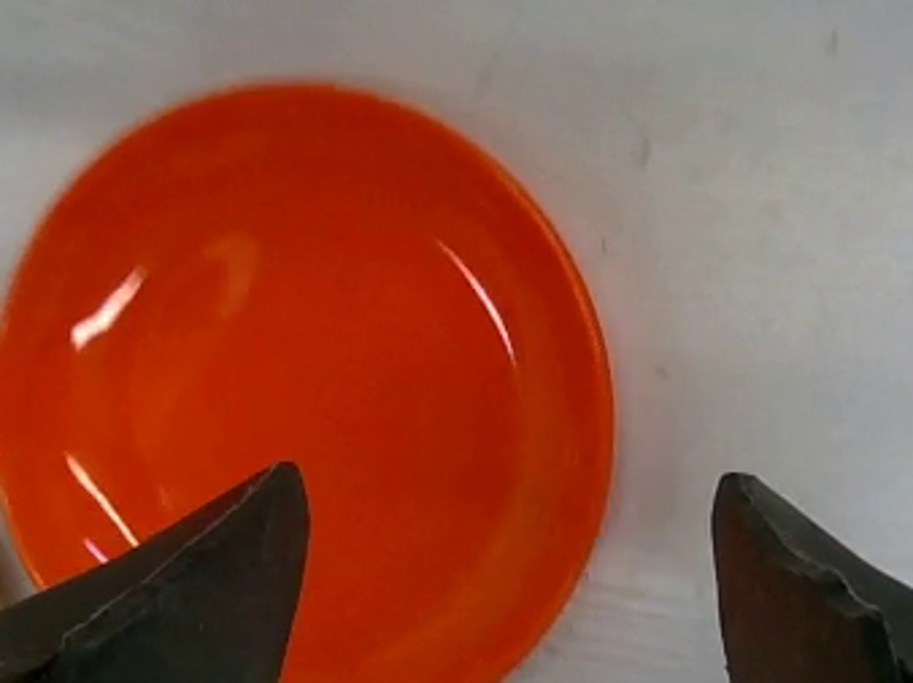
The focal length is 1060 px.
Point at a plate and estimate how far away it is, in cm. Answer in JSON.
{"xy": [295, 406], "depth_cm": 25.1}
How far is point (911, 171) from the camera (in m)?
0.223
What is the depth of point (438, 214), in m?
0.237
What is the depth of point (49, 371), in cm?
25.4
